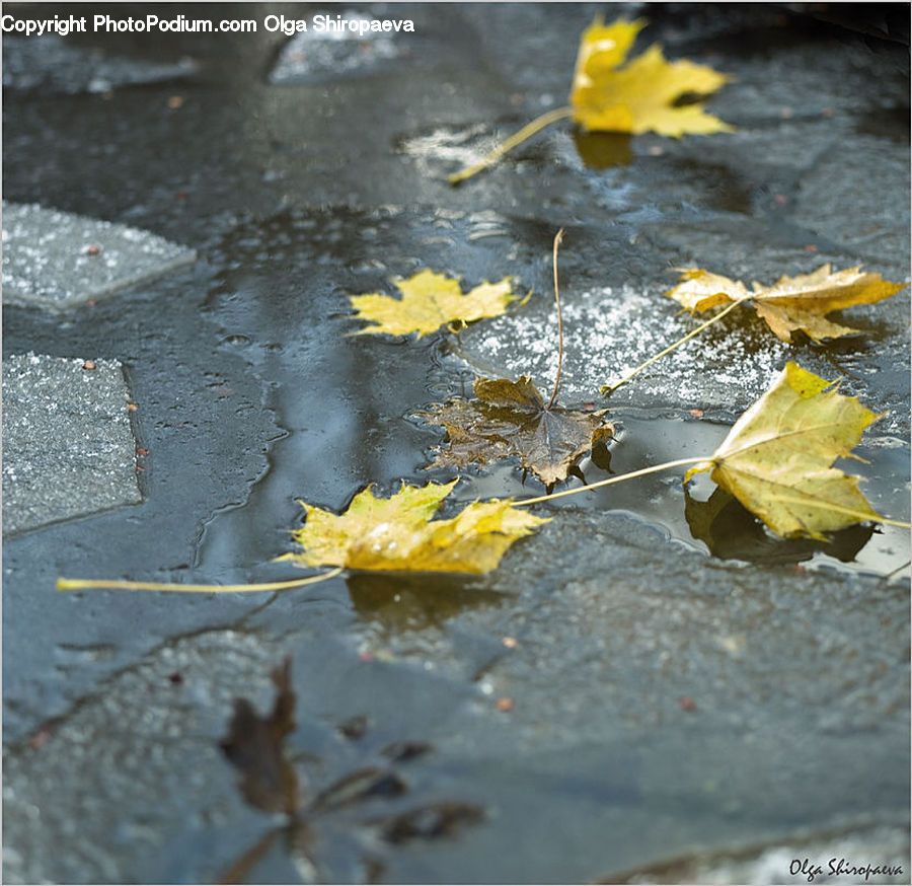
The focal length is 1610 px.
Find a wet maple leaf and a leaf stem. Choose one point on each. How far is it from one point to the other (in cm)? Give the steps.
Wet maple leaf: pixel (411, 533), depth: about 59.6 cm
Leaf stem: pixel (193, 588), depth: about 59.6 cm
Gap across the image: about 8.4 cm
Depth gap = 59.6 - 59.6 = 0.0 cm
Distance = sqrt(gap across the image^2 + depth gap^2) = sqrt(8.4^2 + 0.0^2) = 8.4 cm
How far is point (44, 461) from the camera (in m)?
0.663
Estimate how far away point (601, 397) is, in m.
0.697
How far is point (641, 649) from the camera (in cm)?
56.6
